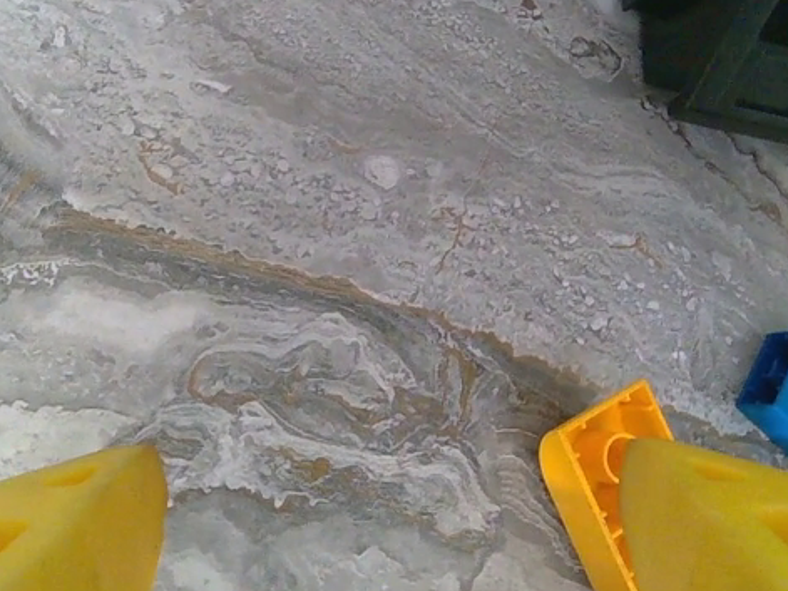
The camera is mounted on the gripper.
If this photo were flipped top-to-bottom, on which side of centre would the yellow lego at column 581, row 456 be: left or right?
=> right
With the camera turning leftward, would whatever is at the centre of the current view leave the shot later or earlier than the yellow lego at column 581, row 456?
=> later
